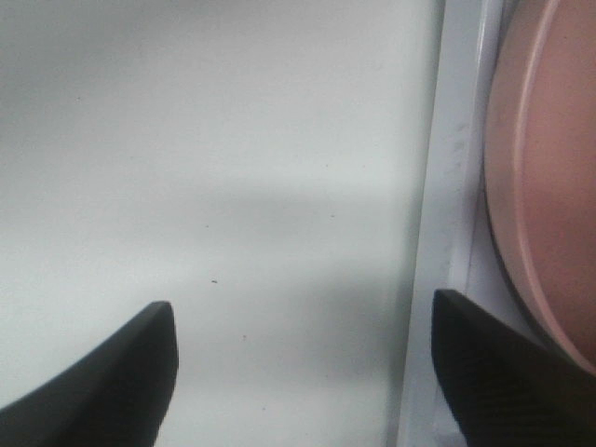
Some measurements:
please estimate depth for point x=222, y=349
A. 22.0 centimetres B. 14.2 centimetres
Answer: A
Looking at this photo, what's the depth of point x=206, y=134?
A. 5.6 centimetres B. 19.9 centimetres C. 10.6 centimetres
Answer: B
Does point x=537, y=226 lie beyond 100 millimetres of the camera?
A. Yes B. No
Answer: A
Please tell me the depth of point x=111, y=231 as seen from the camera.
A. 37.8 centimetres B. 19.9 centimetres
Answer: B
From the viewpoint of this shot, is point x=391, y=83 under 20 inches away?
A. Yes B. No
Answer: A
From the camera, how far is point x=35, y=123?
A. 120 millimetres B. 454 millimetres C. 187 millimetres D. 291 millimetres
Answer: C
